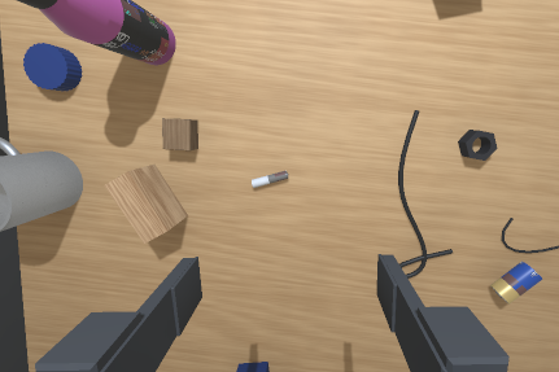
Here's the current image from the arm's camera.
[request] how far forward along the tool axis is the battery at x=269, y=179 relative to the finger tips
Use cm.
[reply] around 19.7 centimetres
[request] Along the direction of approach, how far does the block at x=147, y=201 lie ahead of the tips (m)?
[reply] around 0.161 metres
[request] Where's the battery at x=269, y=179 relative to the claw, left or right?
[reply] left
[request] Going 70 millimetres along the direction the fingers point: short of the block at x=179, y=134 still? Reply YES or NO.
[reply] YES
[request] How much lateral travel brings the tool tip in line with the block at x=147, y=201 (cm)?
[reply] 16.5 centimetres left
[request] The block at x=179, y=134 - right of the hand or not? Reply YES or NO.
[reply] NO
